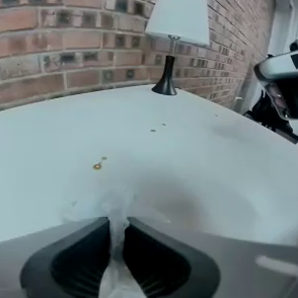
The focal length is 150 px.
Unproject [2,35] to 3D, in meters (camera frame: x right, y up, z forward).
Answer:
(-0.327, 0.271, 0.199)

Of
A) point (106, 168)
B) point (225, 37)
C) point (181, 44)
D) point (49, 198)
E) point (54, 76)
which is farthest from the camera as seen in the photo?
point (225, 37)

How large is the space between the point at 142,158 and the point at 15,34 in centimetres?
41.9

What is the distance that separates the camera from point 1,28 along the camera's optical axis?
18.8 cm

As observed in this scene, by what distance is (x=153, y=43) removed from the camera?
548mm

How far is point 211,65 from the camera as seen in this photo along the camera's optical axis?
97.6cm

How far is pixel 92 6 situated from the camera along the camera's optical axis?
317 millimetres

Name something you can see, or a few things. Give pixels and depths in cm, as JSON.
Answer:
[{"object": "crumb", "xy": [99, 165], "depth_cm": 21.3}]

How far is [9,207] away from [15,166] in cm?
7.1

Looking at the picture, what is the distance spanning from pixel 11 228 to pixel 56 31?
451 millimetres

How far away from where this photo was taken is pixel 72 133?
0.262 metres

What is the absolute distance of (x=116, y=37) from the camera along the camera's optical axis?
16.90 inches

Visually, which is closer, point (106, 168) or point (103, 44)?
point (106, 168)

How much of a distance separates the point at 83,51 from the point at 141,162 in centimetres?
38.7

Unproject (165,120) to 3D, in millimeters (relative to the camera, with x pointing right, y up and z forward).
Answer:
(41, 69, 370)

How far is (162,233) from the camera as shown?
86 mm

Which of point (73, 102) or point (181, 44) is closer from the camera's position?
point (73, 102)

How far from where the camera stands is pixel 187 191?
20.9cm
